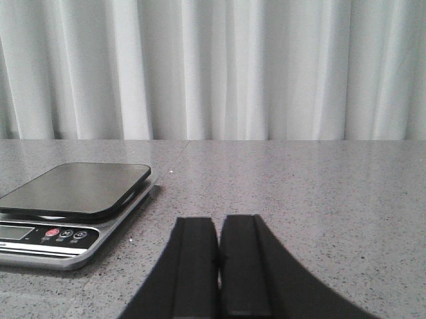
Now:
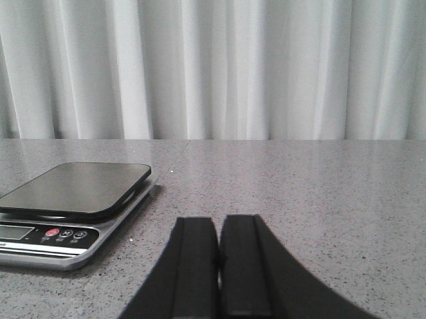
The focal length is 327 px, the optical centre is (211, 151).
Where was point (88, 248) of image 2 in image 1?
[88, 248]
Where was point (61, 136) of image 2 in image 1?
[61, 137]
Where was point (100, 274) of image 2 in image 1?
[100, 274]
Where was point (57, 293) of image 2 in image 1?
[57, 293]
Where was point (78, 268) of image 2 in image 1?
[78, 268]
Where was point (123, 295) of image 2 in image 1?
[123, 295]
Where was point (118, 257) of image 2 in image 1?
[118, 257]
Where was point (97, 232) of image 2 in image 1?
[97, 232]
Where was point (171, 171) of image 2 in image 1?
[171, 171]
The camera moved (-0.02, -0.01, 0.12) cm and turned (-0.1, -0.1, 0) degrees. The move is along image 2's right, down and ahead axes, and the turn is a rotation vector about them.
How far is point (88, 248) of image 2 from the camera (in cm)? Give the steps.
In image 1: (88, 248)
Lens distortion: small
Corrected for the turn = (88, 248) rotated by (0.1, 0.1, 0) degrees = (89, 247)
Disparity in x = 89 − 88 = 1 px, too small to triangulate
Depth ≈ 29.3 cm
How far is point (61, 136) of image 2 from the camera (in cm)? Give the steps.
In image 1: (61, 137)
Lens distortion: small
Corrected for the turn = (61, 137) rotated by (0.1, 0.1, 0) degrees = (62, 136)
Disparity in x = 62 − 61 = 1 px, too small to triangulate
Depth ≈ 81.4 cm
